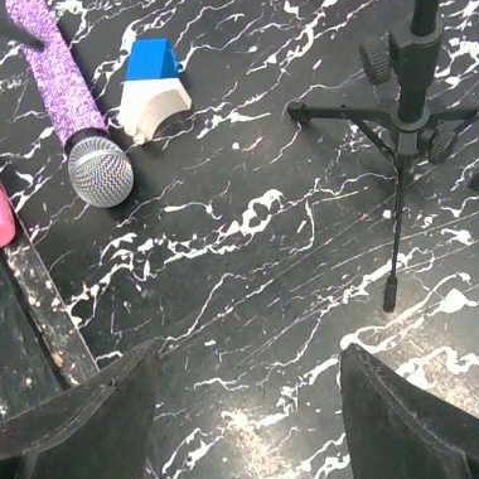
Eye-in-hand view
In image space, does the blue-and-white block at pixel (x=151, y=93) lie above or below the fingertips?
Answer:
Above
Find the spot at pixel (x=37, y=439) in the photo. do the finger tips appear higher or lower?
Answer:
Higher
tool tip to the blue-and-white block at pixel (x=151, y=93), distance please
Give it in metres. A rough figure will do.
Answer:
0.32
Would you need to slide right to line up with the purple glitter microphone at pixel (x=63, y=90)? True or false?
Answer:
False
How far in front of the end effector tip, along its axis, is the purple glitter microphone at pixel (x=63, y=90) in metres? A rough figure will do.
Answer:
0.32
